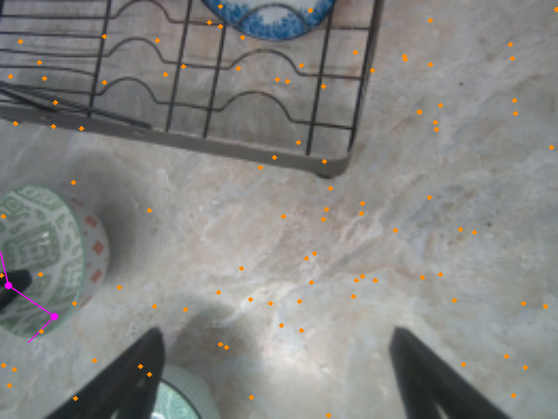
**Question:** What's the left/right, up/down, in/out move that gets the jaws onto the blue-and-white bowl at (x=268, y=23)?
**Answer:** Left 1 cm / up 13 cm / forward 19 cm

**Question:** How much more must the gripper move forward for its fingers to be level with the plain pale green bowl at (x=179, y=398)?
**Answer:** 3 cm

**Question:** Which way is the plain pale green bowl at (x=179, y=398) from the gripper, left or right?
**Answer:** Left

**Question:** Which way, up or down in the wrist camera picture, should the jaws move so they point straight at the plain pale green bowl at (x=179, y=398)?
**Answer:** Down

